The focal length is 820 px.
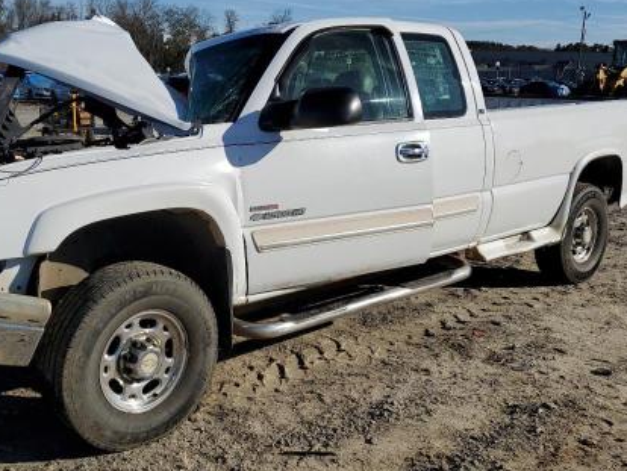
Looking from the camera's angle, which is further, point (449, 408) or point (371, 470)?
point (449, 408)

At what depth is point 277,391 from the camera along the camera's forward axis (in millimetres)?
4740

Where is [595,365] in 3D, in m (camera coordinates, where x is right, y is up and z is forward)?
(1.76, -0.81, 5.23)

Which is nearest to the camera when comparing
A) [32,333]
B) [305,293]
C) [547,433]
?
[32,333]

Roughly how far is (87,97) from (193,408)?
1.77 meters

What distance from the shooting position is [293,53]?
15.2 feet

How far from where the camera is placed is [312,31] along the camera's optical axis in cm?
474

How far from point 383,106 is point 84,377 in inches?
95.2

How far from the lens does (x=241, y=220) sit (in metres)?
4.28

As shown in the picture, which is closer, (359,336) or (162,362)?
(162,362)

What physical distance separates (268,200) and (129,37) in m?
1.15

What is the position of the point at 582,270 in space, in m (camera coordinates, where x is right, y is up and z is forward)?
(2.28, -0.30, 7.10)

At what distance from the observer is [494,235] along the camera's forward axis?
601 centimetres

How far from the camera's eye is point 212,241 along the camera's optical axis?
14.0 feet

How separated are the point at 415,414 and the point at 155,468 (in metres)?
1.44

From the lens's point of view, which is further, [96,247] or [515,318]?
[515,318]

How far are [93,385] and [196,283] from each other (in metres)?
0.76

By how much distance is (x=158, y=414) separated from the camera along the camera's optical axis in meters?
4.01

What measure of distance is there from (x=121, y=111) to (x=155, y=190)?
2.05 feet

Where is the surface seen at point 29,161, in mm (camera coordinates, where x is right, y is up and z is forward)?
(-1320, 345, 3754)

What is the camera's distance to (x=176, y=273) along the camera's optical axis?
157 inches

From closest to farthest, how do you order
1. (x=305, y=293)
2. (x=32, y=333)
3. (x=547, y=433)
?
1. (x=32, y=333)
2. (x=547, y=433)
3. (x=305, y=293)

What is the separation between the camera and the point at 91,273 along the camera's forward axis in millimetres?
4067
